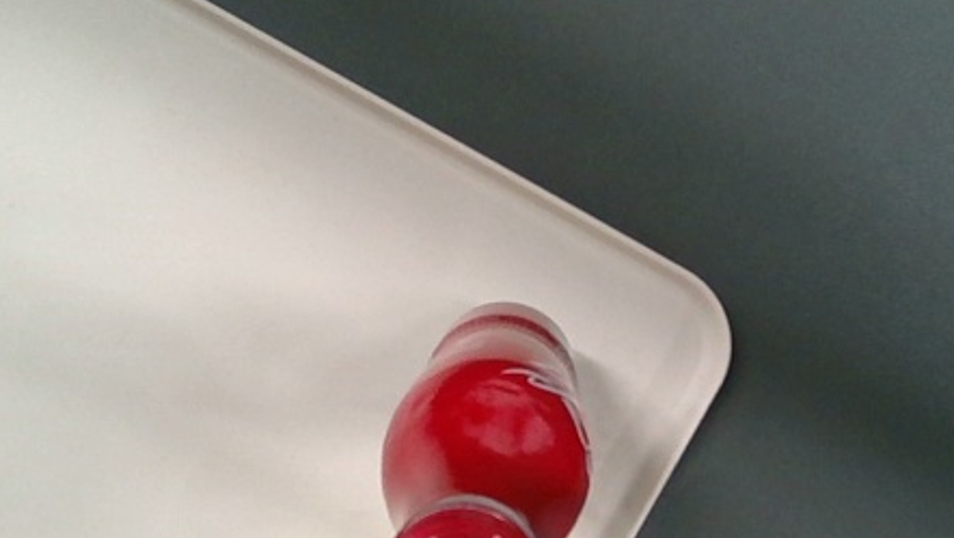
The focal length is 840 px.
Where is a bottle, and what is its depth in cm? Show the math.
Location: (486, 446)
Endpoints: (384, 496), (580, 508)
Span in pixels = sqrt((580 - 384)**2 + (508 - 496)**2) = 196 px
Actual span ~ 4.5 cm
Depth = focal length * actual span / span in pixels = 840 * 4.5 / 196 = 19.3 cm
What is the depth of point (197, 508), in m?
0.36
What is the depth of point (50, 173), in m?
0.36
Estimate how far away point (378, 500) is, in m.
0.36
